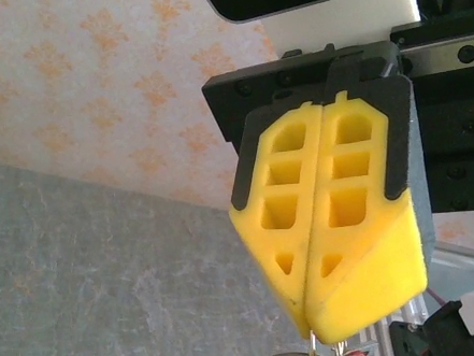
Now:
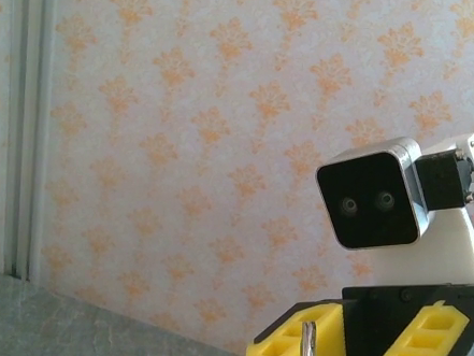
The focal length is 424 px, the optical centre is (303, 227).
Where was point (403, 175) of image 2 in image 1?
moved
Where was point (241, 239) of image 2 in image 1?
[170, 75]
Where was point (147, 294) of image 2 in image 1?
[73, 148]
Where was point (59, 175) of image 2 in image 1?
out of view
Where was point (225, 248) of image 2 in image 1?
[153, 88]
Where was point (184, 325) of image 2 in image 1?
[122, 178]
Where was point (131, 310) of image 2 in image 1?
[58, 168]
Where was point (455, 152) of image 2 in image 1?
moved
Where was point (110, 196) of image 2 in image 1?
out of view
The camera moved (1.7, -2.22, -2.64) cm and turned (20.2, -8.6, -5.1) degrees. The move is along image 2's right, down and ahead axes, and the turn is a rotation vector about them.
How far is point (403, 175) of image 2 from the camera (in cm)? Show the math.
Same point in image 1: it moved, so can't triangulate
Depth by eye ≈ 17.0 cm
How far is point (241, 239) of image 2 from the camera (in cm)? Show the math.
Same point in image 1: (170, 75)
Lens distortion: small
With the camera's turn undone = (170, 75) rotated by (-20.2, 8.6, 5.1) degrees = (250, 225)
Shift in y = 225 - 239 = -14 px
Pixels from centre = 225 - 227 = -2 px
Depth = (focal length × move down - pixels from centre × move ahead) / shift = (424 × (-2.22) - (-2) × (-2.64)) / (-14) = (-941.28 - 5.28) / (-14) = -946.56 / (-14) = 67.6 cm
